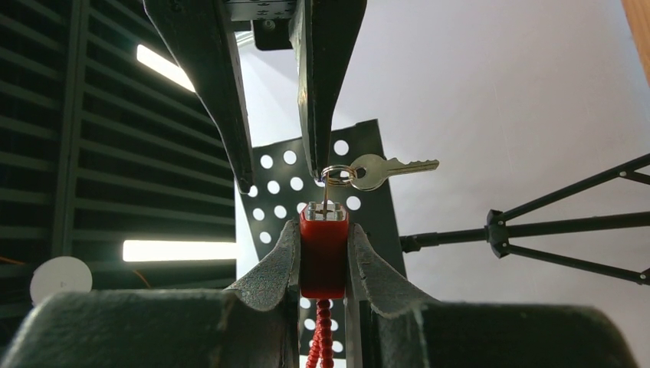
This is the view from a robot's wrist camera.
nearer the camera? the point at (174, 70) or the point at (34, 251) The nearer one is the point at (34, 251).
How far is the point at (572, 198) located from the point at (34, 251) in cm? Somewhere around 192.5cm.
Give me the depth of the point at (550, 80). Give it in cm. Close to 66.4cm.
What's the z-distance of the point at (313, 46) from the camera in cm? Approximately 12.2cm.
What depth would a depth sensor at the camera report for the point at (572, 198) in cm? Maybe 61.7cm.
